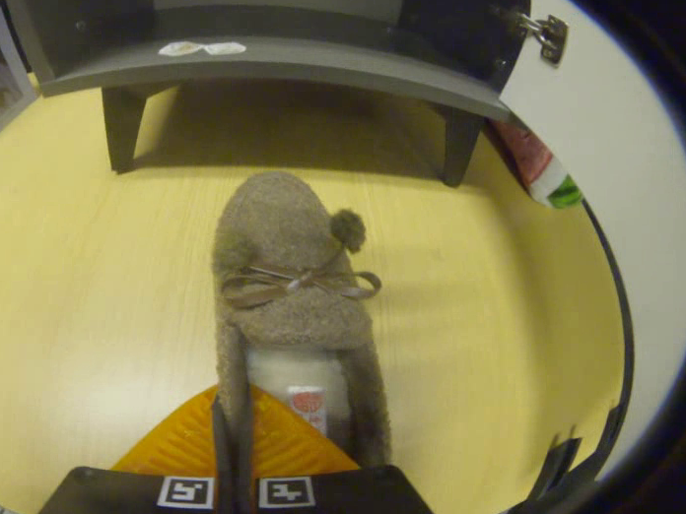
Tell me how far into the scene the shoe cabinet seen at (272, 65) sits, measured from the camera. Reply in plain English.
The shoe cabinet seen at (272, 65) sits about 12.8 cm away.
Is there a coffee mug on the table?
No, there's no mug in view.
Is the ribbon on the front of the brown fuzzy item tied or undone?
Tied in a bow
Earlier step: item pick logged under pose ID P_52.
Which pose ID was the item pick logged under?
P_52
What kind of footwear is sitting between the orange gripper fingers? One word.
Slipper
